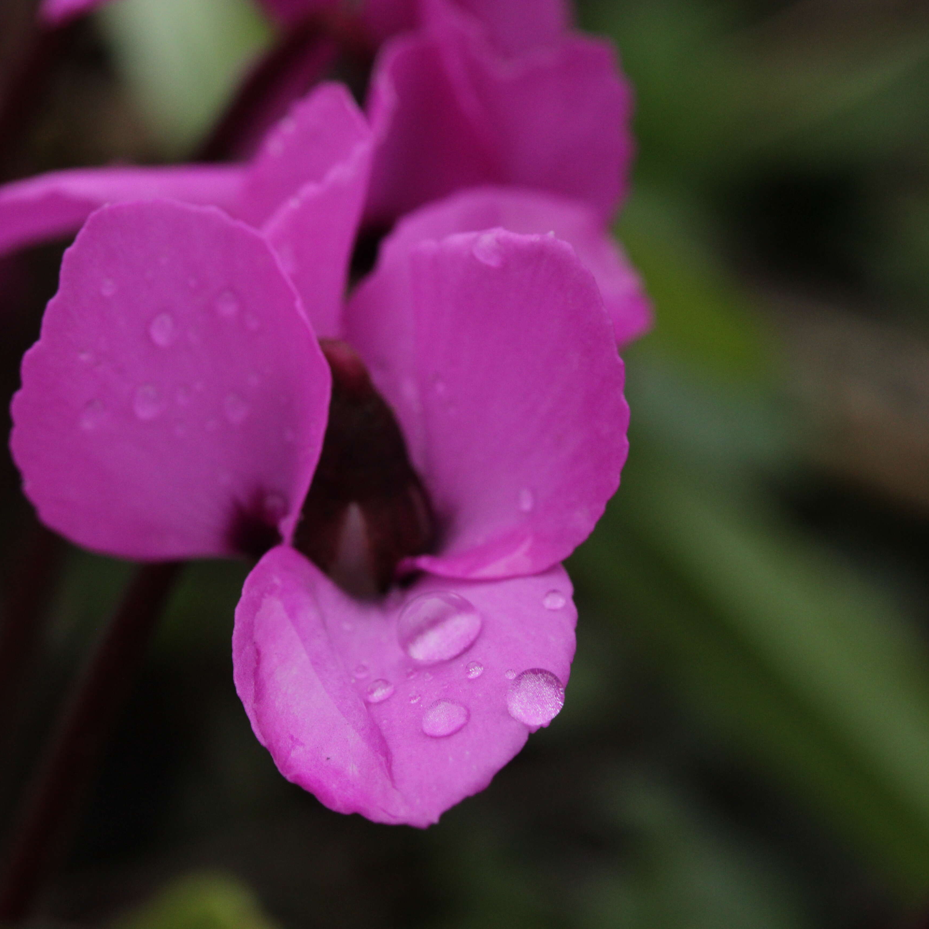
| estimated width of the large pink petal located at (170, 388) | 0.9 centimetres |
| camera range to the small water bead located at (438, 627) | 6.0 centimetres |
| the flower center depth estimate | 6.3 centimetres |
